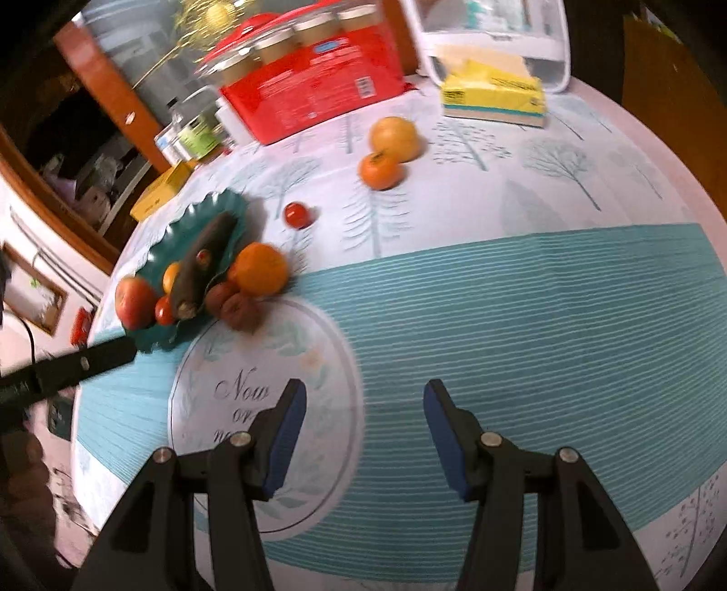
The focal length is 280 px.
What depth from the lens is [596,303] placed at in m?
0.143

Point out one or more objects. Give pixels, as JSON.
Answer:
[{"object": "plate", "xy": [157, 339]}]

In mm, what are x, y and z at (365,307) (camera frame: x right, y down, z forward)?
(0, -4, 199)

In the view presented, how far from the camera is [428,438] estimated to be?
146 mm

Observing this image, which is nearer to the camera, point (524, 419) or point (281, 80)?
point (524, 419)

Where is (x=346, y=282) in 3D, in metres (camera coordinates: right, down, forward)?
(-0.014, -0.024, 0.215)

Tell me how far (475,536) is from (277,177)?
1.320 feet

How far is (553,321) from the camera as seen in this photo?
5.91 inches

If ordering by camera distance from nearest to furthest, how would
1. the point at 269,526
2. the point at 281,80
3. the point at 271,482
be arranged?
the point at 271,482 → the point at 269,526 → the point at 281,80

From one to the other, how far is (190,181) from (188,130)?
12.5cm

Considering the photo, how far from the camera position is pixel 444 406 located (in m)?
0.095

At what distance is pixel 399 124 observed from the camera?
9.13 inches

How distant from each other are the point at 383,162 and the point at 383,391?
194mm

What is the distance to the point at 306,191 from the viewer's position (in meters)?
0.294

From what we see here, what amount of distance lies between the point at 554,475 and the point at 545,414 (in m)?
0.087

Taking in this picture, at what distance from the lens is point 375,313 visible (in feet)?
0.637

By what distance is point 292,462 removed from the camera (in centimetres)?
16.3

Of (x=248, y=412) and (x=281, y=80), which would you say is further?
(x=281, y=80)
